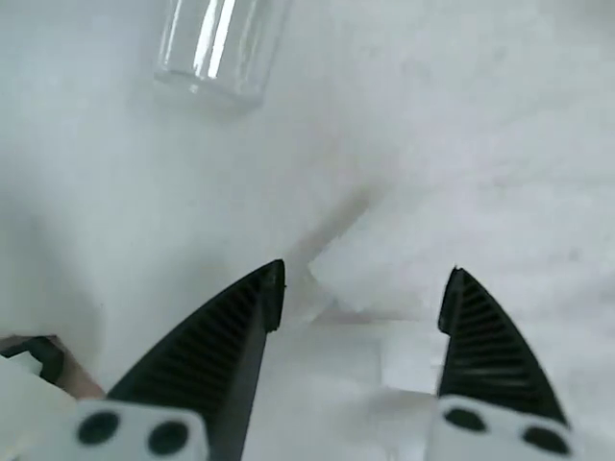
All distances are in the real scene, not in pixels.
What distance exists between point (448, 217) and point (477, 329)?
5.9 cm

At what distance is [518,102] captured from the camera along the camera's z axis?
0.494ft

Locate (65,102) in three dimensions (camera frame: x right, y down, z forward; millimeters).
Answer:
(-99, -51, 172)

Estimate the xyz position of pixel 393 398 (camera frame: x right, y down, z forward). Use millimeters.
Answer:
(28, 62, 160)

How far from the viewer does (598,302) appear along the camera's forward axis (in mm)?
149

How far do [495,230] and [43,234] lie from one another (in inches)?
6.89

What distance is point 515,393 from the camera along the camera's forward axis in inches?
3.34

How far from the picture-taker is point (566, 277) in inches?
5.91

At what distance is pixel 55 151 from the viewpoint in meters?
0.174

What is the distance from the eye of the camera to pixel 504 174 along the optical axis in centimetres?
15.2

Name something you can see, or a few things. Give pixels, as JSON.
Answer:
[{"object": "clear bottle", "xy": [215, 48]}]

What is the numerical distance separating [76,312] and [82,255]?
0.92 inches

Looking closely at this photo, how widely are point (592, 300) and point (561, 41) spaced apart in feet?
0.292

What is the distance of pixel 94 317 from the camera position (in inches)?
6.92

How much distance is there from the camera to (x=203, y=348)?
3.85 inches
